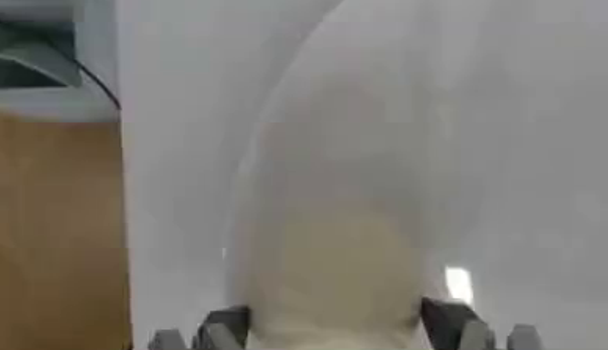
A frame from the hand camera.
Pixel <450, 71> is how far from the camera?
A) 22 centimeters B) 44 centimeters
A)
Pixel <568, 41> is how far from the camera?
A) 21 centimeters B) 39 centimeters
A)
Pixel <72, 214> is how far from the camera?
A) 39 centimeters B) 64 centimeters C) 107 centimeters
C)
